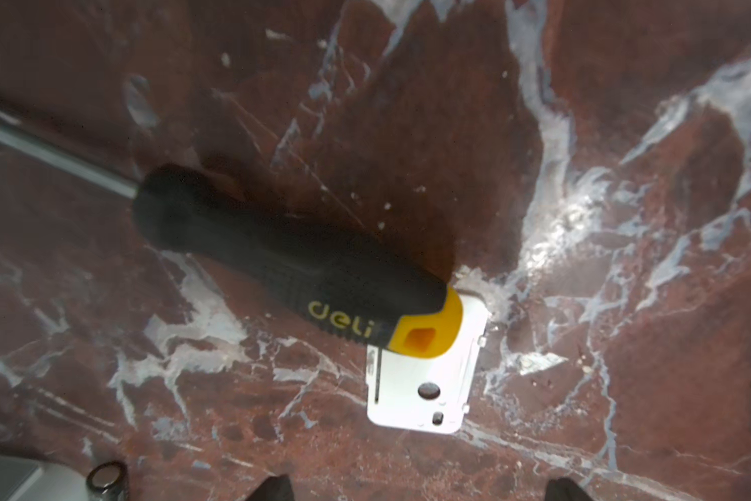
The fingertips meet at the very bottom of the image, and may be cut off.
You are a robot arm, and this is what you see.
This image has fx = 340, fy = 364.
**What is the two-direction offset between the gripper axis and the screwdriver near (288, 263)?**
left: 32 mm / up: 57 mm

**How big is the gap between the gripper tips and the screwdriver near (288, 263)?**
67 mm

